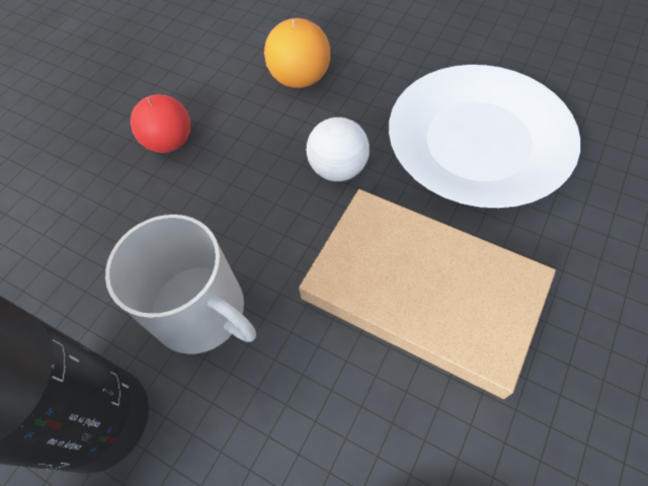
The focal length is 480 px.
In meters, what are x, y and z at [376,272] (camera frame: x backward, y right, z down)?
(-0.442, 0.048, 0.028)

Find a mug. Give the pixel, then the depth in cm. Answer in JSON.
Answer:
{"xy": [173, 277], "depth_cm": 47.7}

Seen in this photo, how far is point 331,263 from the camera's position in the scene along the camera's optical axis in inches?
17.65

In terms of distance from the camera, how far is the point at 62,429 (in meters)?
0.305

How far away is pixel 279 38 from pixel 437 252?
0.999ft

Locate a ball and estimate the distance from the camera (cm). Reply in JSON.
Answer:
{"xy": [337, 149], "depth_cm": 47.5}

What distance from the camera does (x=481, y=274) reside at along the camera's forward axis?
0.435 meters

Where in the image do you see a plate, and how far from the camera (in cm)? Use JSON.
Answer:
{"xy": [484, 136], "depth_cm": 54.4}

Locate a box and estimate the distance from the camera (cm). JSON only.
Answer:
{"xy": [431, 291], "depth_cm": 43.0}

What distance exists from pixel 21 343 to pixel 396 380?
28.8 centimetres

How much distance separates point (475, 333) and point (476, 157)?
0.704ft

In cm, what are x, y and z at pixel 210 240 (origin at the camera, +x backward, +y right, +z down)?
(-40.8, -9.7, -0.2)

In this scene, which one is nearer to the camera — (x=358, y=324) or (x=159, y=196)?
(x=358, y=324)

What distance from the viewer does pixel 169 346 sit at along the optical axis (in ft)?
1.424

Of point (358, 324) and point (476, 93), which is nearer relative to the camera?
point (358, 324)

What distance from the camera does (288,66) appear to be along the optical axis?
549mm

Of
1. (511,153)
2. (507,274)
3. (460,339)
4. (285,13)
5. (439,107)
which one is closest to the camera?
(460,339)

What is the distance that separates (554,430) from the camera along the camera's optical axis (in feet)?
1.298

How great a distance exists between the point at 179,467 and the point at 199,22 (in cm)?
57.2

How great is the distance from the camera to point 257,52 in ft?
2.091

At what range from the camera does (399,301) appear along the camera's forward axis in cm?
42.7
